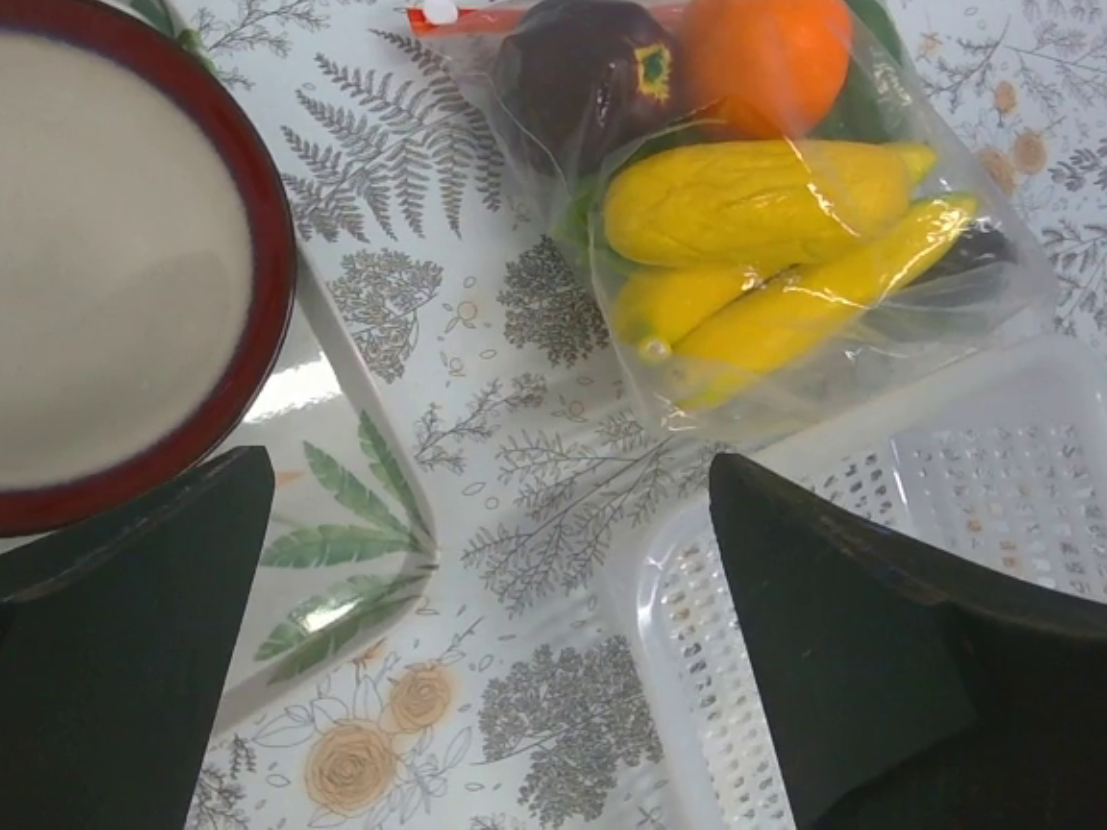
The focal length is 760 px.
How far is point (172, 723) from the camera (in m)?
0.11
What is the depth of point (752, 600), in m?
0.13
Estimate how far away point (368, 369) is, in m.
0.33
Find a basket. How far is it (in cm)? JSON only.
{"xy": [990, 460], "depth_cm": 42.9}
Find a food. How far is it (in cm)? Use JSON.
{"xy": [733, 200], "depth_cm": 28.6}
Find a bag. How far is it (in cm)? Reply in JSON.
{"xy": [725, 139], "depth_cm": 30.5}
